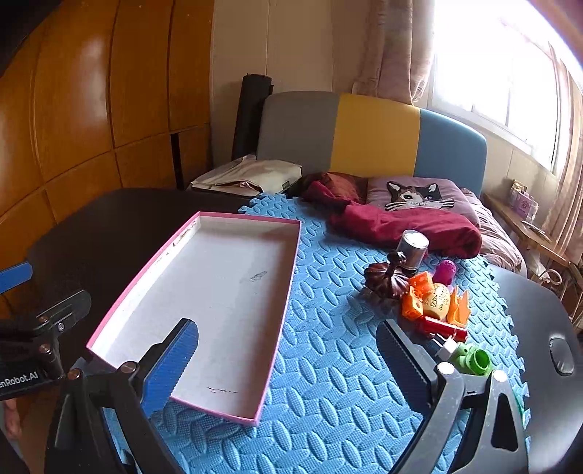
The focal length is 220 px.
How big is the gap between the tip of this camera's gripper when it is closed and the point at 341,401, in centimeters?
11.4

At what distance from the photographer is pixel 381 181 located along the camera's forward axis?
0.796 metres

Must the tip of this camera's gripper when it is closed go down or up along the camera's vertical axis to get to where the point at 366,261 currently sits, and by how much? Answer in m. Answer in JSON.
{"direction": "up", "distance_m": 0.025}

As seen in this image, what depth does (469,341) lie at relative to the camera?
207 mm

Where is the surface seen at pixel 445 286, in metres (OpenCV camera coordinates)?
(0.237, 0.047, 0.270)

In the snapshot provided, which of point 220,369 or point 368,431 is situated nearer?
point 368,431

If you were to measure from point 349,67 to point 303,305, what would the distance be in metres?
1.250

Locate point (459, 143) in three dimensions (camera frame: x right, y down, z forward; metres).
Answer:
(0.765, -0.494, 0.678)

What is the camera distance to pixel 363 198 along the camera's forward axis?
32.10 inches

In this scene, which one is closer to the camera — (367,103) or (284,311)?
(284,311)

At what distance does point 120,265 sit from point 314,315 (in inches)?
13.48

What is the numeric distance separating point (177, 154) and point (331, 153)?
0.855 metres

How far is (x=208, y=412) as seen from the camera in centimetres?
13.3

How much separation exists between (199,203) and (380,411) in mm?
564

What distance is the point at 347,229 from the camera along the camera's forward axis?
37.6cm

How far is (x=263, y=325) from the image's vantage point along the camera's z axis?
23.0cm

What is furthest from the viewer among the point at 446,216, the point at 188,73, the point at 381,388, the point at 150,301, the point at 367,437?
the point at 188,73

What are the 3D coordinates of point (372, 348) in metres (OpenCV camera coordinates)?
(0.092, 0.101, 0.212)

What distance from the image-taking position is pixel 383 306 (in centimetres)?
26.2

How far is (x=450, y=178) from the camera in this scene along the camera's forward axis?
0.750 m

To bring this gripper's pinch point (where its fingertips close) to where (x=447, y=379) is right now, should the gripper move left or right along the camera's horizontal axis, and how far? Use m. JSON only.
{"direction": "right", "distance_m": 0.056}

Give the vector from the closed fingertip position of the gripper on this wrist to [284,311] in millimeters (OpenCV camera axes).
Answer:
(-3, 19, 85)

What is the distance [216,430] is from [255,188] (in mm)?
591

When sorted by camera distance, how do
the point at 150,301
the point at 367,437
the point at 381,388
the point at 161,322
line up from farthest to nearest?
the point at 150,301
the point at 161,322
the point at 381,388
the point at 367,437

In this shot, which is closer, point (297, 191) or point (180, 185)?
point (297, 191)

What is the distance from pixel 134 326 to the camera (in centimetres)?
20.8

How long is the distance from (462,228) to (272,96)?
1048mm
